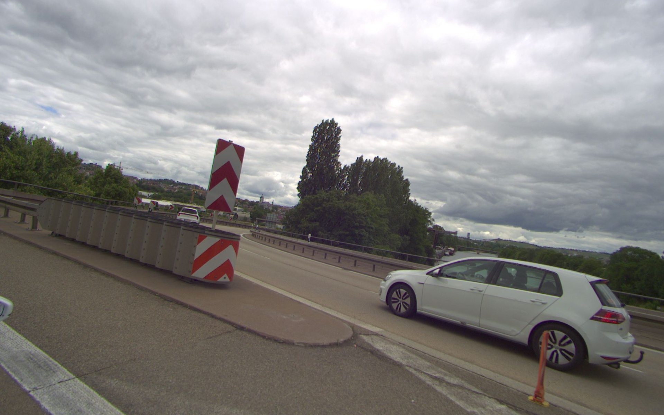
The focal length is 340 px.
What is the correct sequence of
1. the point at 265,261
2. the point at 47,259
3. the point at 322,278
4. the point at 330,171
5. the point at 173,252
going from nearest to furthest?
the point at 173,252 → the point at 47,259 → the point at 322,278 → the point at 265,261 → the point at 330,171

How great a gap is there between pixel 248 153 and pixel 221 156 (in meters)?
0.50

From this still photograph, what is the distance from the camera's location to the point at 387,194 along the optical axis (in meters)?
68.6

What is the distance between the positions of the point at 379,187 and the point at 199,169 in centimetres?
6514

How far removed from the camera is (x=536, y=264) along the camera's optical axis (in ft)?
18.4

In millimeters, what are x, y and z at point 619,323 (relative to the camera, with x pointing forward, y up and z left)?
(4494, -1356, -3765)

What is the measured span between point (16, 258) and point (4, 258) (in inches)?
6.4

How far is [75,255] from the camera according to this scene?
6.83m

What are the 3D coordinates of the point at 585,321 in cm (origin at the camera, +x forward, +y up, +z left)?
(468, -138, -345)

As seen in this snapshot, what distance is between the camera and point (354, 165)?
6368cm

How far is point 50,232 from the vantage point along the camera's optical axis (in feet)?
29.2

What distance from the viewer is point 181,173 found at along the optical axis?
571 centimetres

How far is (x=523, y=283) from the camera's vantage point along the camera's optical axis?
5.41 m

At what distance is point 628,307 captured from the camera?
14.9 ft

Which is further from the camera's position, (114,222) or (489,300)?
(114,222)

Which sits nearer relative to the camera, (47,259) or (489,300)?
(489,300)

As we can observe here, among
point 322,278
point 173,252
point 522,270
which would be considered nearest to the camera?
point 522,270

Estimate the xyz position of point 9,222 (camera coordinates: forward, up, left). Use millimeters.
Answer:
(9905, -170, 9405)

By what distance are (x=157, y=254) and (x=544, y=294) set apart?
6.51m

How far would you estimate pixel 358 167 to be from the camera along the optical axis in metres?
64.1

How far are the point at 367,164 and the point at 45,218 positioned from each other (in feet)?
188

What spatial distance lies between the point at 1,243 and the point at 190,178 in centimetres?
507

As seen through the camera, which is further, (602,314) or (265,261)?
(265,261)
